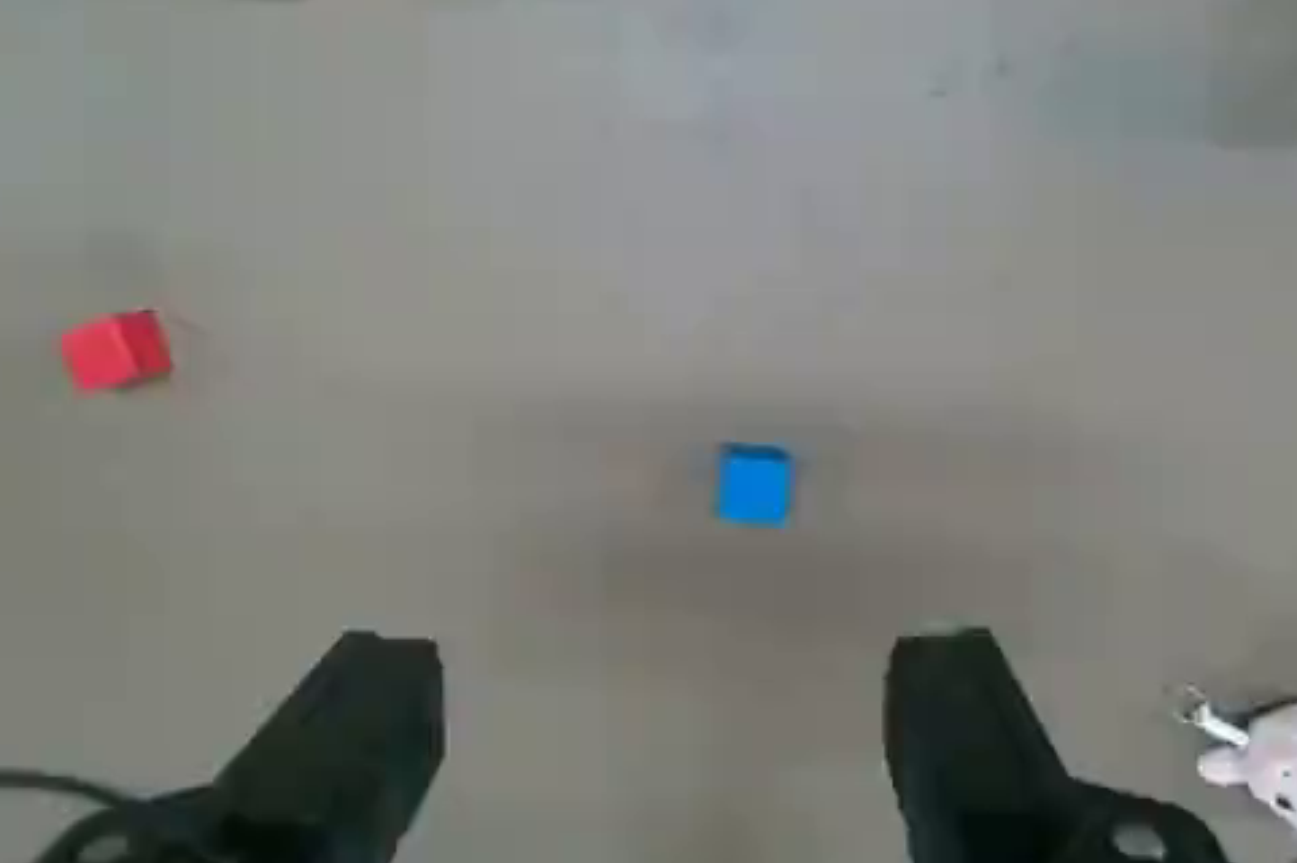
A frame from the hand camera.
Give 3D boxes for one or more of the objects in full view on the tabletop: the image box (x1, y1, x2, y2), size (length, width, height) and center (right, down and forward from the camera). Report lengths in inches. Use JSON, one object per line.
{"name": "red cube", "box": [59, 310, 173, 391], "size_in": [1.6, 1.5, 1.5], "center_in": [-11.5, -1.8, 23.7]}

